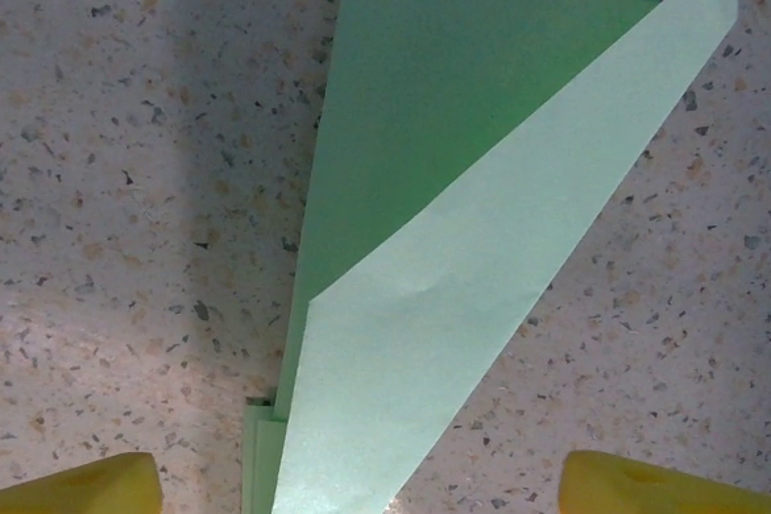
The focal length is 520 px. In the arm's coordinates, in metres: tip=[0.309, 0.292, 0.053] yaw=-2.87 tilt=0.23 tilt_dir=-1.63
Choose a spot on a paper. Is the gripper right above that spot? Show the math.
Paper: pixel (497, 96)
Spot straight below the gripper: (345, 386)
Offset right in the image ≈ 0.030 m
Offset up in the image ≈ 0.068 m
Image right, in the arm's axes = (cos(yaw), sin(yaw)) = (cos(-2.87), sin(-2.87)) = (-0.963, -0.268)
Image up, in the arm's axes = (-sin(yaw), cos(yaw)) = (0.268, -0.963)
Move = offset right × image right + offset up × image up = 0.030 × (-0.963, -0.268) + 0.068 × (0.268, -0.963) = (-0.011, -0.074) m
Goal = tip + move = (0.309, 0.292) + (-0.011, -0.074) = (0.298, 0.218) m
Length of the move = √((-0.011)² + (-0.074)²) = 0.075 m
Lined up (within 0.02 m)? 0.075 ≥ 0.02, so no
